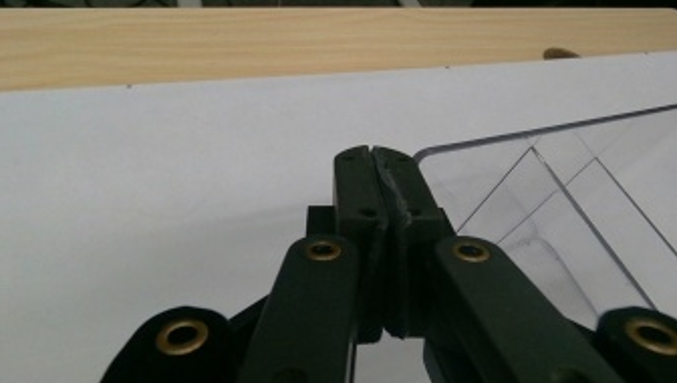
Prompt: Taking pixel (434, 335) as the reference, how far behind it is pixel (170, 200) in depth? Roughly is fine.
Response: 12 centimeters

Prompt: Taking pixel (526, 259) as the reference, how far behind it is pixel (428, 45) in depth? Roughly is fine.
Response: 13 centimeters

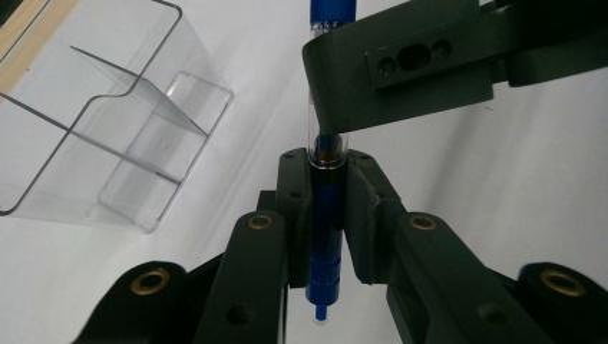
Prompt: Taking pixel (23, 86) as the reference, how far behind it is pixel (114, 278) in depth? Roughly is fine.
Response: 5 centimeters

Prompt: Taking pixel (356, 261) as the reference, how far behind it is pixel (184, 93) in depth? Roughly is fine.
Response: 10 centimeters

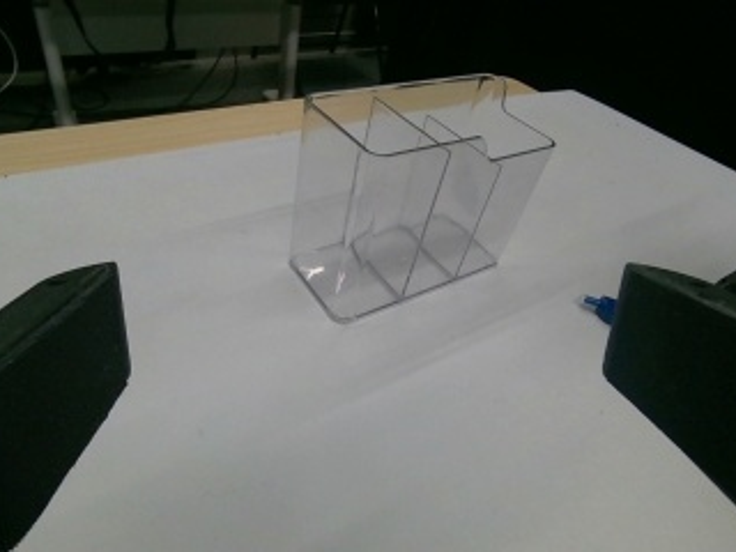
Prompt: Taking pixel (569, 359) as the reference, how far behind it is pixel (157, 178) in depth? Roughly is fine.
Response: 6 centimeters

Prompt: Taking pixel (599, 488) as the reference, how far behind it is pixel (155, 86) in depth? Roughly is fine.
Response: 158 centimeters

